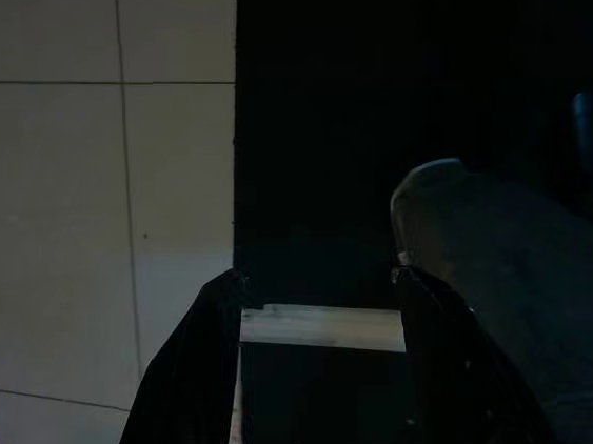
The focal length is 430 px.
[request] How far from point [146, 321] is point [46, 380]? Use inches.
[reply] About 10.6 in apart.
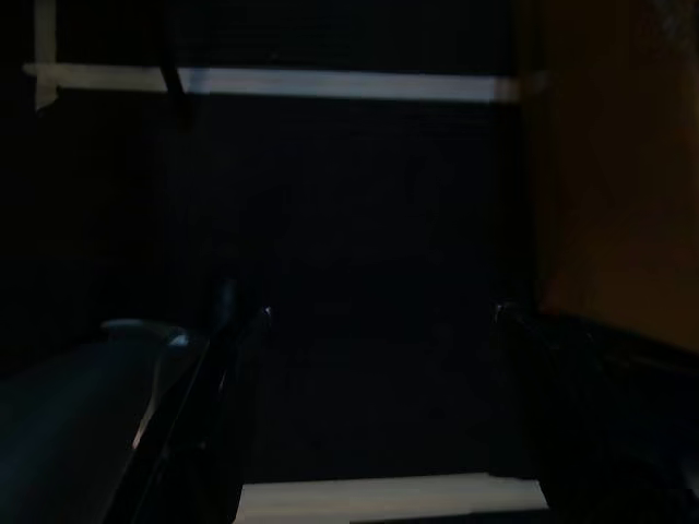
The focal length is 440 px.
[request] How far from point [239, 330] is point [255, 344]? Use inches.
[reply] About 0.2 in apart.
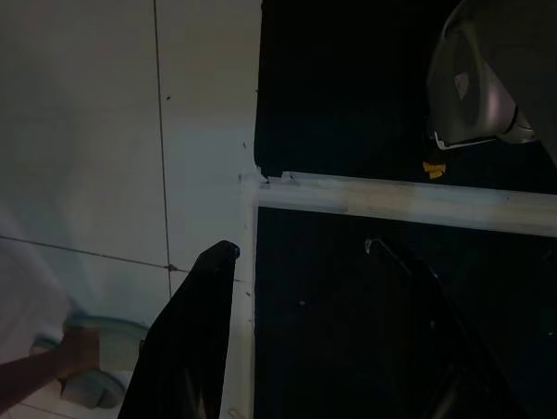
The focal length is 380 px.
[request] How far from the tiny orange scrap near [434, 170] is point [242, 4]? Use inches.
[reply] About 16.0 in apart.
